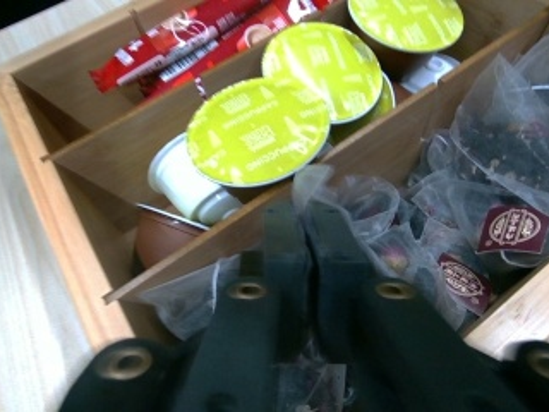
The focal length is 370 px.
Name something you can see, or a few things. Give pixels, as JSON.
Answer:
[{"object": "clear mesh tea bag", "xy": [349, 201]}]

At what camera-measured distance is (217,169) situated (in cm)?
12.6

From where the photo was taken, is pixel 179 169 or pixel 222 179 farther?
pixel 179 169

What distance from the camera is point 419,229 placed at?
0.499 feet

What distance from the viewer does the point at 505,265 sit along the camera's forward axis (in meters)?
0.126

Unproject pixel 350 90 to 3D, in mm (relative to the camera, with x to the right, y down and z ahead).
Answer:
(32, -49, 160)

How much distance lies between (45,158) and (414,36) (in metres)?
0.162

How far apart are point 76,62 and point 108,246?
0.109 m

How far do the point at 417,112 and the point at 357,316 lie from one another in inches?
4.01

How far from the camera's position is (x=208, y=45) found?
18.3 centimetres

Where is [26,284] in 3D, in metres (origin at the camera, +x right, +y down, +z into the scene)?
(-0.137, 0.043, 0.201)

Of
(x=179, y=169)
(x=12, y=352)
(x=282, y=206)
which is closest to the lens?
(x=282, y=206)

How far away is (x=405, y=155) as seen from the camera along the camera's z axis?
16.9 centimetres

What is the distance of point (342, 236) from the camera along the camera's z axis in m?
0.084

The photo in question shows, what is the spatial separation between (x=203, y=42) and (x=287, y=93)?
67 millimetres

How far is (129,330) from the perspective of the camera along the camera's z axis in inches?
4.15

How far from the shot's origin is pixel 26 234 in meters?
0.218

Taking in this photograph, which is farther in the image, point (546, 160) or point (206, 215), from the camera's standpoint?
point (206, 215)
